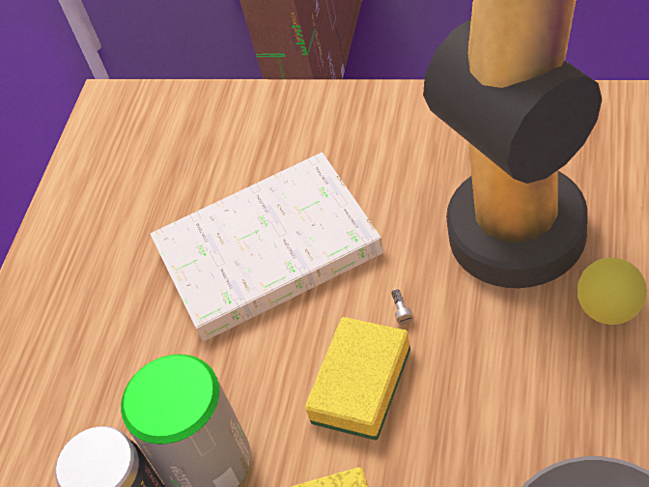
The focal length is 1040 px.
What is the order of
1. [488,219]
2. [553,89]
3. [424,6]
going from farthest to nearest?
1. [424,6]
2. [488,219]
3. [553,89]

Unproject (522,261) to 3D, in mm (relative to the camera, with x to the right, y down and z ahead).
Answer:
(163, 15, 865)

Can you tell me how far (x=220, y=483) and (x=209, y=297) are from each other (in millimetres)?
181

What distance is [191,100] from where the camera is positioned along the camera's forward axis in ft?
3.642

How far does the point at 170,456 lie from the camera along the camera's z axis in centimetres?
75.0

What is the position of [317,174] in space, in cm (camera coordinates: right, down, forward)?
(-0.7, -6.5, 98.2)

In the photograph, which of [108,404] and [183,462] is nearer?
[183,462]

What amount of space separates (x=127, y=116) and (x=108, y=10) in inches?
66.68

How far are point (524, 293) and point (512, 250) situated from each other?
4.1 centimetres

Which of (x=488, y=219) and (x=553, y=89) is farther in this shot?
(x=488, y=219)

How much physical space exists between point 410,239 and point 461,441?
0.678 feet

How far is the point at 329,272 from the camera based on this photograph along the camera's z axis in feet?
3.035

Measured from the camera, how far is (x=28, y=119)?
249.1 centimetres

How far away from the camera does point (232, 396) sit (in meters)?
0.874

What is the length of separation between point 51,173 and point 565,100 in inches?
22.13

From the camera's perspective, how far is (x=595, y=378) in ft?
2.710

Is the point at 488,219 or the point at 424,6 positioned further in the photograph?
the point at 424,6

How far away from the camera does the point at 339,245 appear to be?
0.924 meters

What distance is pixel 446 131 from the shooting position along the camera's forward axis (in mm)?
1017

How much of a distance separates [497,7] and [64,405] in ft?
1.614

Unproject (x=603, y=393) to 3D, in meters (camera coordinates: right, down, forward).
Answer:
(0.218, 0.117, 0.817)

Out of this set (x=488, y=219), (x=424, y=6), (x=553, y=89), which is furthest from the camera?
(x=424, y=6)

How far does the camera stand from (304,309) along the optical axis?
3.005 ft
